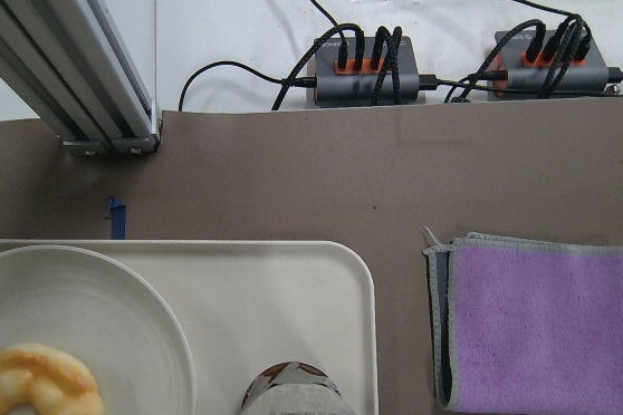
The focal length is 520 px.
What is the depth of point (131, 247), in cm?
36.2
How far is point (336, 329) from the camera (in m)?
0.356
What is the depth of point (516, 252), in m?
0.357
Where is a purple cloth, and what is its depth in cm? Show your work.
Location: (535, 343)
Endpoints: (534, 414), (537, 242)
Size in pixels = √((537 - 534)² + (414 - 242)²) = 172 px
True size ≈ 11.5 cm
Depth = focal length · true size / size in pixels = 520 · 11.5 / 172 = 34.8 cm
